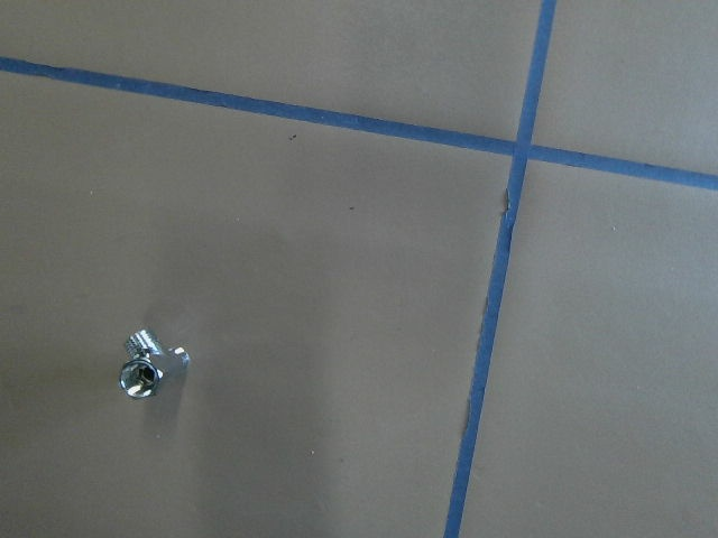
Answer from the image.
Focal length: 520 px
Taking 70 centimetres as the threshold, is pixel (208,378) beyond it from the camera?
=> no
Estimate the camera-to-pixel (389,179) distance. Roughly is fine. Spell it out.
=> thirty-seven centimetres
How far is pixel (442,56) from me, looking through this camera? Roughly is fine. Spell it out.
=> thirty-six centimetres
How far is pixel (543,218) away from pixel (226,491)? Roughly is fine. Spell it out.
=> thirty centimetres
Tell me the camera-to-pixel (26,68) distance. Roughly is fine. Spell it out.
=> thirty-seven centimetres
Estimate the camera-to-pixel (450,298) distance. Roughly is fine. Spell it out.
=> thirty-seven centimetres
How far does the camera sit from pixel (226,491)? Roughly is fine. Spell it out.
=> thirty-seven centimetres
